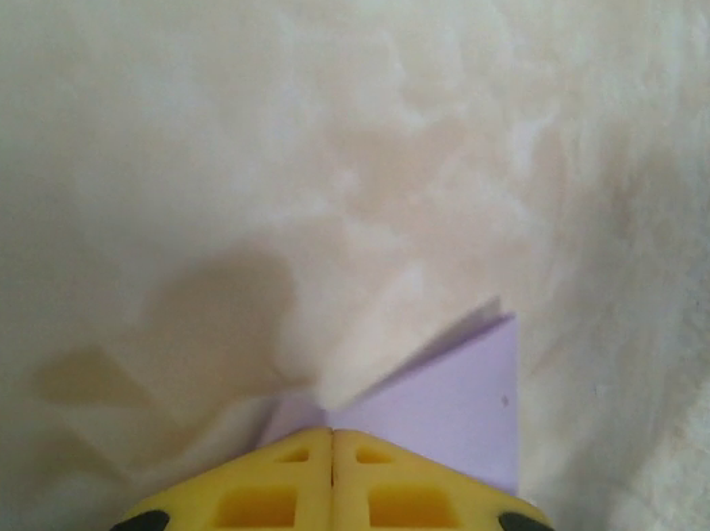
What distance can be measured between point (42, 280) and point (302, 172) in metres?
0.041

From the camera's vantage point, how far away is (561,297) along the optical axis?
15.8cm

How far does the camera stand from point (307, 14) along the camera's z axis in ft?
0.267

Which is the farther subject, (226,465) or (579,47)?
(579,47)

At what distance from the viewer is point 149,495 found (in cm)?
7.3

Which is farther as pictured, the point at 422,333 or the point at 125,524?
the point at 422,333

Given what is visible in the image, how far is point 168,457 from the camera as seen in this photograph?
74 millimetres

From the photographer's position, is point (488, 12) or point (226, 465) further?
point (488, 12)

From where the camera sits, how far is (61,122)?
59 millimetres

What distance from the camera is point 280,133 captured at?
0.081 metres

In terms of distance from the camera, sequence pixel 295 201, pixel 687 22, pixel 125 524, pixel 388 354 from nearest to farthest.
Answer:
pixel 125 524 → pixel 295 201 → pixel 388 354 → pixel 687 22

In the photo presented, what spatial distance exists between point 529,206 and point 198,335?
9.5cm

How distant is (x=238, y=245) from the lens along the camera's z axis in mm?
78

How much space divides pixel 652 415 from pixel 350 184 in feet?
0.687

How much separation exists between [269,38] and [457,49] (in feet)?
0.154

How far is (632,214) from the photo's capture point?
189mm

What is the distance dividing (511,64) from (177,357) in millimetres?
99

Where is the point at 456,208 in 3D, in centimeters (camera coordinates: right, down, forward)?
(2.2, -1.2, 11.5)

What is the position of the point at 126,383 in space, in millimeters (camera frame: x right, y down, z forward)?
(-30, 15, 68)

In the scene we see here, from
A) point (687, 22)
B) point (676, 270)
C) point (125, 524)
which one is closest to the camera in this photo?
point (125, 524)

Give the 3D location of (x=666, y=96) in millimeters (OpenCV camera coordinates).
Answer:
(114, -62, 199)

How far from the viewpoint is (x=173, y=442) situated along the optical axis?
2.92 inches
